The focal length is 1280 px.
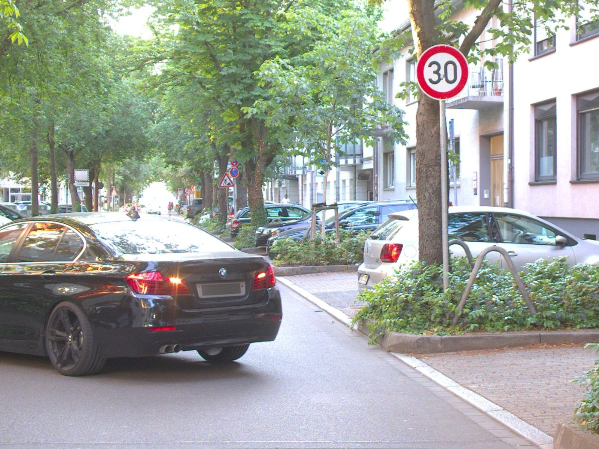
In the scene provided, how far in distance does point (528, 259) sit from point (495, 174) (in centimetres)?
2030

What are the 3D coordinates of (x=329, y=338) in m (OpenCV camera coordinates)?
(0.35, 1.31, 14.96)

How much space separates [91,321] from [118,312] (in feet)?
0.99

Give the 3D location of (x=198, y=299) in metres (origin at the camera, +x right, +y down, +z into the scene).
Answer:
(-0.86, 0.63, 10.99)

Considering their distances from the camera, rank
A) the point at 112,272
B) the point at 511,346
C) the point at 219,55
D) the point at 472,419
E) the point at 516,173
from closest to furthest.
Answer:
the point at 472,419
the point at 112,272
the point at 511,346
the point at 516,173
the point at 219,55

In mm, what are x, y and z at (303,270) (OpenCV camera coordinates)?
(78, 955, 26898)

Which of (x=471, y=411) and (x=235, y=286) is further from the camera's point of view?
(x=235, y=286)

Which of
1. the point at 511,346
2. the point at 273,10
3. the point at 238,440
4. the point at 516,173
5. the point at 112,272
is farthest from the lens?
the point at 273,10

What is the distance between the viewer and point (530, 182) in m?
32.2

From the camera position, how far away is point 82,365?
1125cm

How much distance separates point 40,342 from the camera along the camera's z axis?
1186 cm

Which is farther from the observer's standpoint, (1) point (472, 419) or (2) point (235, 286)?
(2) point (235, 286)

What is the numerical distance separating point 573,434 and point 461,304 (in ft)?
21.4

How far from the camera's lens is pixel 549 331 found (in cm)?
1350

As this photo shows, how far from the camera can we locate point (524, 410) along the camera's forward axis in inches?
375

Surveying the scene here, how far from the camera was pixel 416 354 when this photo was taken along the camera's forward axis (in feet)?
42.8

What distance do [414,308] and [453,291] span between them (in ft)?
1.57

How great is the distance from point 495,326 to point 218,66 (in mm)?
30988

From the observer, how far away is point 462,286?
1413 cm

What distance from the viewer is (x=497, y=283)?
14569mm

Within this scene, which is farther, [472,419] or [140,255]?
[140,255]

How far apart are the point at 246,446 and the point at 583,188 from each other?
21.1m

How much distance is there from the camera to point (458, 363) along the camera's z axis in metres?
12.5
